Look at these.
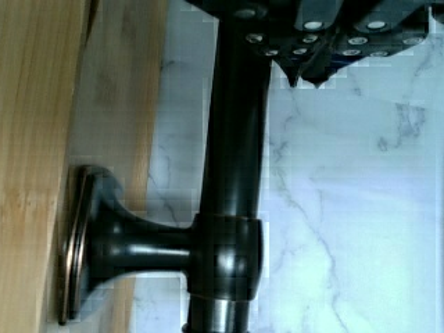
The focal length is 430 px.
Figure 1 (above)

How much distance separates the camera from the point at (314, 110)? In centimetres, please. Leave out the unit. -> 22.6
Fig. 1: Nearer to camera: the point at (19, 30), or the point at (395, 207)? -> point at (19, 30)
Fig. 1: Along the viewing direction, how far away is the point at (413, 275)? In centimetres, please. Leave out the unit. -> 21.8
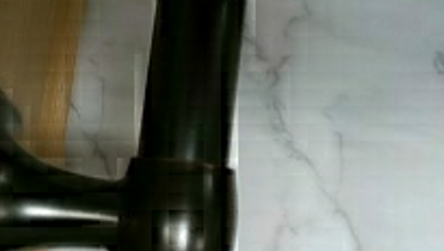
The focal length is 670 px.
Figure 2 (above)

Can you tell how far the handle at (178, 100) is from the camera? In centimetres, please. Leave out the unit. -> 12.7
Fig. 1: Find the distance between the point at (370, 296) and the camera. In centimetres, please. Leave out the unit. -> 21.6
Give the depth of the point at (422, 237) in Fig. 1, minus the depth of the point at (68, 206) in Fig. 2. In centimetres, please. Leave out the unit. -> 9.8
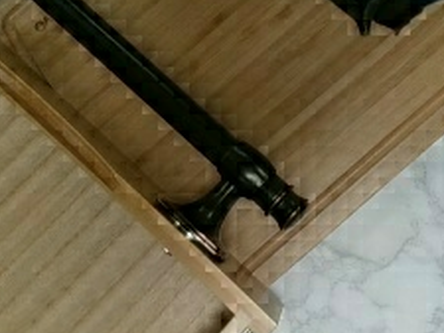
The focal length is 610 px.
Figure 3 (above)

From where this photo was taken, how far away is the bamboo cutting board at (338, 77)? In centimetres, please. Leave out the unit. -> 42.4
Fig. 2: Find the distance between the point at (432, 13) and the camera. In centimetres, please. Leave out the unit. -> 22.6
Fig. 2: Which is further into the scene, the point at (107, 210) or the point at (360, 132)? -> point at (360, 132)
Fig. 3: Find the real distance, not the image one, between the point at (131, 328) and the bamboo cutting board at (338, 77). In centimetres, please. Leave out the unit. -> 22.7
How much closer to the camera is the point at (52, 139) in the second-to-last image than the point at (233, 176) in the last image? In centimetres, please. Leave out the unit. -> 15.9
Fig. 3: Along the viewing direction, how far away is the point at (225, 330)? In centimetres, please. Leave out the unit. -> 33.8
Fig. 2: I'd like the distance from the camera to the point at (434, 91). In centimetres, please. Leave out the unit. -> 22.3
